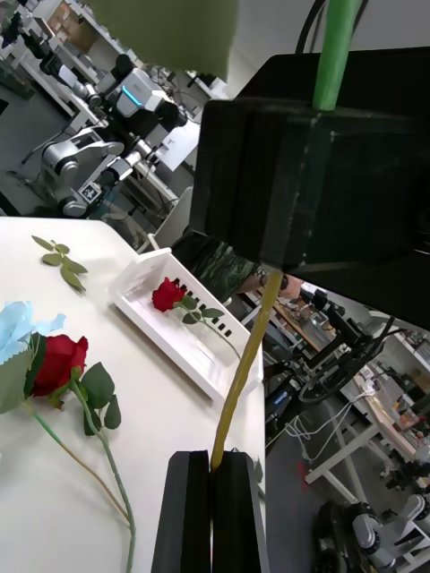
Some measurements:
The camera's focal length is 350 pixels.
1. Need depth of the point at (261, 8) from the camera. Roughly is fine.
It's roughly 4.2 meters from the lens.
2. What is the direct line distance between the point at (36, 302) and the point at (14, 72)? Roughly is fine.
About 5.1 meters.
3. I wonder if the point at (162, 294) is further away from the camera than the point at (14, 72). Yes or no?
no
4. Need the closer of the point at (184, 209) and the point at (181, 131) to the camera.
I'd say the point at (184, 209).
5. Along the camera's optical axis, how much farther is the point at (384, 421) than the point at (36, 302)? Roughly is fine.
The point at (384, 421) sits 2.0 meters further back.
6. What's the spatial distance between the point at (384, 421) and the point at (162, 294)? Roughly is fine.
Estimated: 2.4 meters.
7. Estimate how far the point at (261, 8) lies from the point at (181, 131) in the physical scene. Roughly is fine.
The distance is about 2.7 meters.
